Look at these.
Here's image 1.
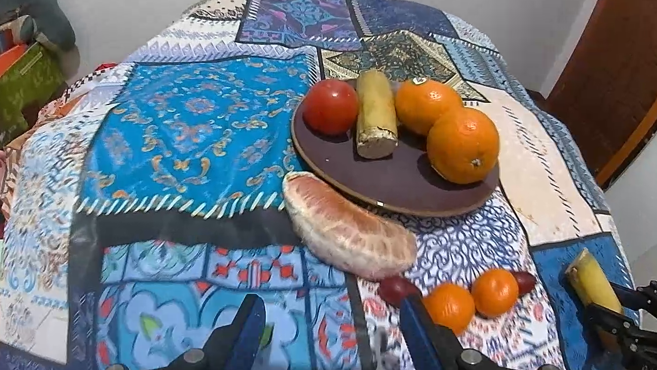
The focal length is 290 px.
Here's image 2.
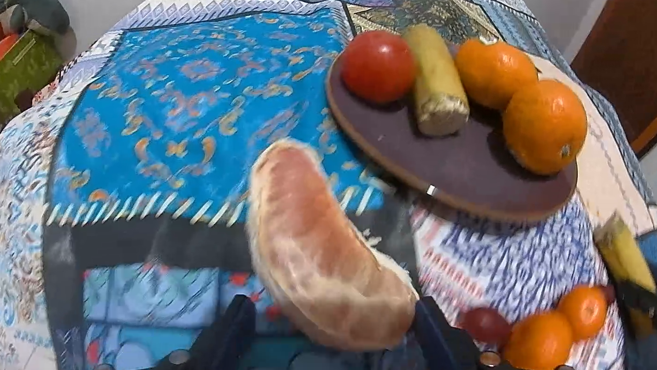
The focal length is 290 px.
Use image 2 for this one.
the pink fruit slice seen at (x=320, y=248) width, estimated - 4.1 centimetres
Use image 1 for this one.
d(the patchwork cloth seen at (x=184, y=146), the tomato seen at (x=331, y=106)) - 12.9 centimetres
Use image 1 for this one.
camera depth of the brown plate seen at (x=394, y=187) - 21.7 centimetres
